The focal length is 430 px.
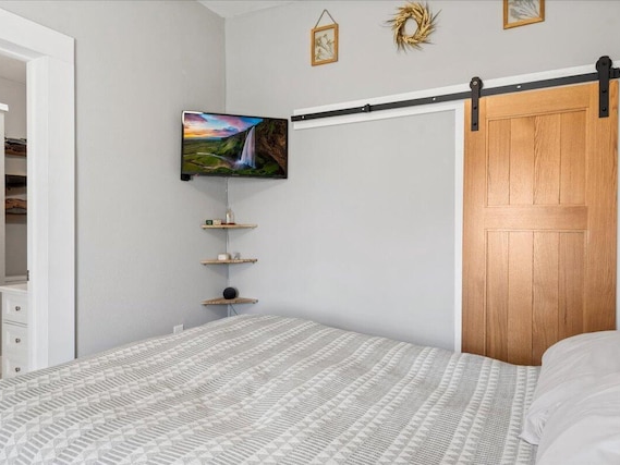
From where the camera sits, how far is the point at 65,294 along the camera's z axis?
2.18 meters

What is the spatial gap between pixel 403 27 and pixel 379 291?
1640 millimetres

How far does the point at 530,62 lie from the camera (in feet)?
7.66

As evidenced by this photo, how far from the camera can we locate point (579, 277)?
2.21m

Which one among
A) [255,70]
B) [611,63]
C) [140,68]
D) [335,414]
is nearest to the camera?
[335,414]

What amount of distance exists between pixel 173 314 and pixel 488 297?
6.44 feet

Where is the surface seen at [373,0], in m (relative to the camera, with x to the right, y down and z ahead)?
(0.40, -1.47, 2.73)

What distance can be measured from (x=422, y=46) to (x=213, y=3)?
1.52 m

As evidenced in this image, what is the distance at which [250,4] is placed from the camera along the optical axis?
10.1ft

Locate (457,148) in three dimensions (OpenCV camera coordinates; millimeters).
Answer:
(851, -486, 2505)

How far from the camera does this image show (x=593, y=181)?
85.1 inches

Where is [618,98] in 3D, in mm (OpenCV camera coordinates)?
(1507, -655, 2125)

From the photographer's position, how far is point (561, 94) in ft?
7.32

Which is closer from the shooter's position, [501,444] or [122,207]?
[501,444]

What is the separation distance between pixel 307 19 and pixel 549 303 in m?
2.35

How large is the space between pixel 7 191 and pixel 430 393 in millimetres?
3991

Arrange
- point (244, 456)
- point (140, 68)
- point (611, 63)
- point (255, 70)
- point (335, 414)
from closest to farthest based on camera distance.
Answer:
point (244, 456)
point (335, 414)
point (611, 63)
point (140, 68)
point (255, 70)

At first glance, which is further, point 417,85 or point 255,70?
point 255,70

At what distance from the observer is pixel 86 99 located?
2278 millimetres

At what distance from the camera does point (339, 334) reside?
2117mm

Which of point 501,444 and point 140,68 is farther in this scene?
point 140,68

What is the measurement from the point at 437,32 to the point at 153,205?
2017 mm

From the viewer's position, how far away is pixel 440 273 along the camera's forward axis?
2.57 m
